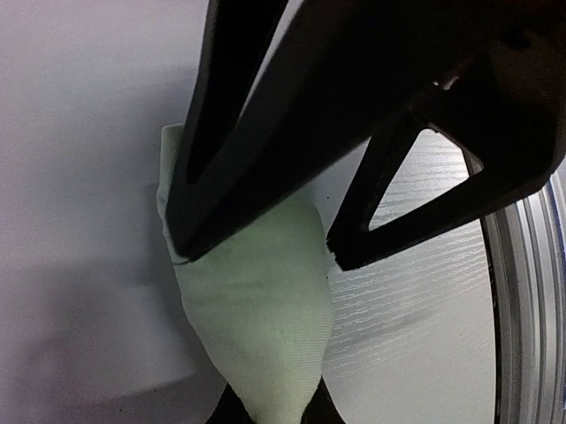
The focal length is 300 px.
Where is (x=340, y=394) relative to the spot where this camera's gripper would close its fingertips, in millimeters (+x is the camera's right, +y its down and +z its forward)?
(27, 24, 12)

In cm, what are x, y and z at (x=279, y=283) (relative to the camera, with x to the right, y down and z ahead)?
(0.1, 1.7, 6.7)

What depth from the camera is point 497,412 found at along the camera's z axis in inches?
4.99

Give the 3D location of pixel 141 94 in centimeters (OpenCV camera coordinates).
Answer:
(-5.5, -4.7, 11.1)

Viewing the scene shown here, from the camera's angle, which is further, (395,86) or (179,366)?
(179,366)

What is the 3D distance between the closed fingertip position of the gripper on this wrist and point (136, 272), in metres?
0.057

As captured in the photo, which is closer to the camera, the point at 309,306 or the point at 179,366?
the point at 309,306

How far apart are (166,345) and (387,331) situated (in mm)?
90

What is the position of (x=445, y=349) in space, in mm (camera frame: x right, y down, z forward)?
(86, 72, 123)

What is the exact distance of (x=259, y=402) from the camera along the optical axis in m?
0.058

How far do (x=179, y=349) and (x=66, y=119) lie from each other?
0.330 feet

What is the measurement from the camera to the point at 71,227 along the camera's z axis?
93mm

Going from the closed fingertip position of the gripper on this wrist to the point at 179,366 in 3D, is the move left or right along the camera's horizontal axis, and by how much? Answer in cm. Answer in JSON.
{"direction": "left", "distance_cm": 3.3}

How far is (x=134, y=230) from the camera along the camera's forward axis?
10.0 centimetres

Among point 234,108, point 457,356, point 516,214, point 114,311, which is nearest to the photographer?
point 234,108

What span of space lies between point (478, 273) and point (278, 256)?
0.134 meters

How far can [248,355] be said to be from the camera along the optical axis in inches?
2.37

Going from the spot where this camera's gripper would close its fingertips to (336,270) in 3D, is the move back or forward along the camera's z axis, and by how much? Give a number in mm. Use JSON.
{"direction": "forward", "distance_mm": 23}

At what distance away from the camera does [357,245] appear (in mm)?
104

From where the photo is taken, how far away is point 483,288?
13.8 cm

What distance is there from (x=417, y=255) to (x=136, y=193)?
0.405 ft

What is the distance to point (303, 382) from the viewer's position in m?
0.061

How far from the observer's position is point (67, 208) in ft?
0.308

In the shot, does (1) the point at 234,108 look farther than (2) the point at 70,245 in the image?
No

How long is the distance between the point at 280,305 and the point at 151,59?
115 millimetres

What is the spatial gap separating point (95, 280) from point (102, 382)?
0.038 m

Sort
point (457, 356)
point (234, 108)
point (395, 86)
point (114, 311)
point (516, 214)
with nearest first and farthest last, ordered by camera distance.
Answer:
point (395, 86) → point (234, 108) → point (114, 311) → point (457, 356) → point (516, 214)
